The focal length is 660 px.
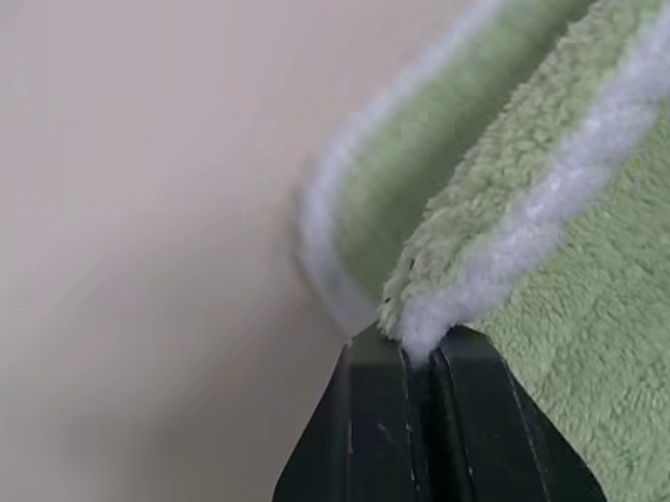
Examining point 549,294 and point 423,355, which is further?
point 549,294

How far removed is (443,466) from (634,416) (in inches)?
2.41

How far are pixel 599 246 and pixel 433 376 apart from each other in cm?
5.6

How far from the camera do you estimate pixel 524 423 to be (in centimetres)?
6.8

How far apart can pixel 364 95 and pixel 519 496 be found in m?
0.128

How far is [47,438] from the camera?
0.165 m

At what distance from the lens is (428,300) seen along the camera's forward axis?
8.3cm

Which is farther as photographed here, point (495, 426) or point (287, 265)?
point (287, 265)

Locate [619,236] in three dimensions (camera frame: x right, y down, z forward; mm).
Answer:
(52, -3, 118)

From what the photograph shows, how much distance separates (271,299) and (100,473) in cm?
5.9

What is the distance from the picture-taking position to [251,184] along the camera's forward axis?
6.82 inches

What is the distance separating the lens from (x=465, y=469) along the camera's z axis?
0.207 ft

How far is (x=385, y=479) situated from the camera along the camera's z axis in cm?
6.2

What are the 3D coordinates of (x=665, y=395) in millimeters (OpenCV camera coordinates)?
(59, 26, 114)

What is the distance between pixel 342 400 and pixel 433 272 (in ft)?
0.075

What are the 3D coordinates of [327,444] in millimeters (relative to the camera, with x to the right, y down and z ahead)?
(-1, 20, 67)

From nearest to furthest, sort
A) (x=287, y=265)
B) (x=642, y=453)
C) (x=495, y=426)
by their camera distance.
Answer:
(x=495, y=426)
(x=642, y=453)
(x=287, y=265)

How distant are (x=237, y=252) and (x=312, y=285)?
2.3 cm

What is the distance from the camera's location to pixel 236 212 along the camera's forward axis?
172 millimetres

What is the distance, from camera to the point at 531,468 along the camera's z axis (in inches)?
2.48

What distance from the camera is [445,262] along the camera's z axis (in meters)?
0.087

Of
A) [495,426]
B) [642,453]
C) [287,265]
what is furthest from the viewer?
[287,265]
